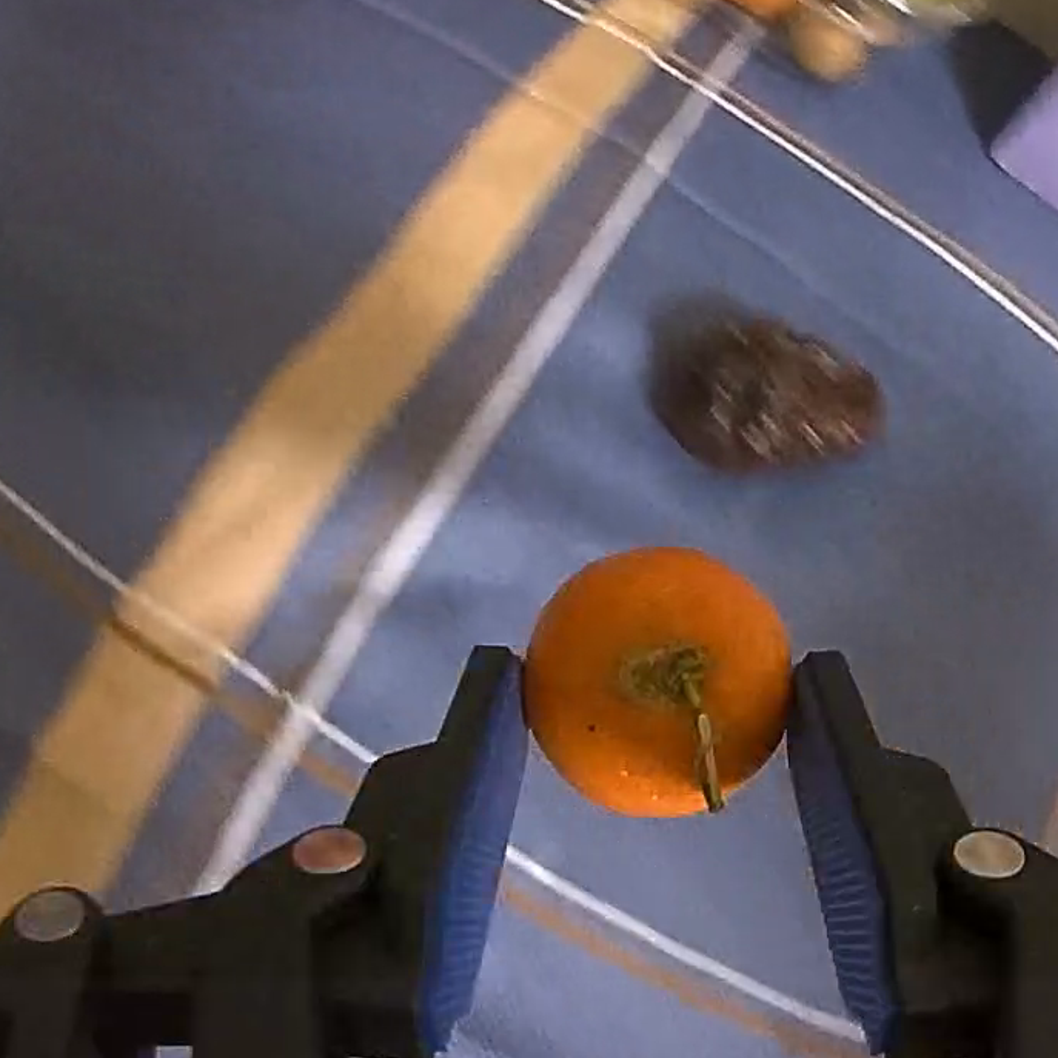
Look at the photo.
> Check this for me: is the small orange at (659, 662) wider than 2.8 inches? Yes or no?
No
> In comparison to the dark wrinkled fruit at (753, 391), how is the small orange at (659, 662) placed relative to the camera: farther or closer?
Closer
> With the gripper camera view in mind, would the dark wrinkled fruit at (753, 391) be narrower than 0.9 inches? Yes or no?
No
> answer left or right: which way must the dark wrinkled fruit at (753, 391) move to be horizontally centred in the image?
Left
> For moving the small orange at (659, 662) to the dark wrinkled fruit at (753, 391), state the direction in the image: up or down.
Up
